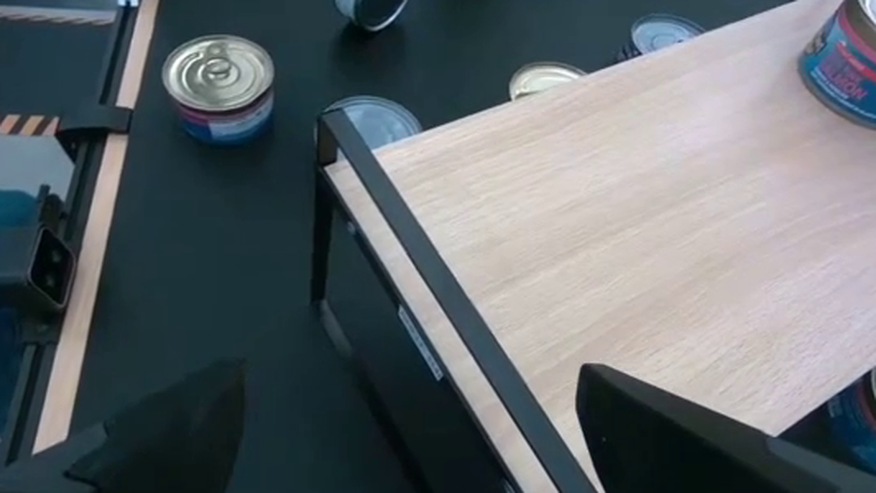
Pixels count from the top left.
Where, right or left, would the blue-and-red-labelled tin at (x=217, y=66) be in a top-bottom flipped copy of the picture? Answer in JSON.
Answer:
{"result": "left"}
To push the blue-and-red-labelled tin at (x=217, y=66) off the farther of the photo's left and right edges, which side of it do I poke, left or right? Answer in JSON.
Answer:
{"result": "left"}
